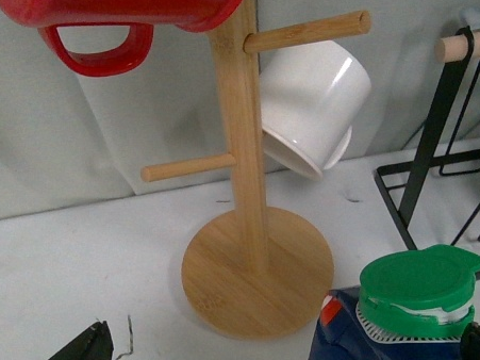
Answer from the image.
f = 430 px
Does a 0.06 m opening suffice to grasp the green cap at (416, 291) across its width? Answer yes or no.
Answer: yes
What's the depth to the small white cup at (315, 85) in m?
Answer: about 0.246 m
The green cap at (416, 291) is how far from the camera in m?
Answer: about 0.121 m
How far would I have to move to get from the green cap at (416, 291) to the small white cup at (315, 85) in a straight line in m?
Answer: about 0.162 m
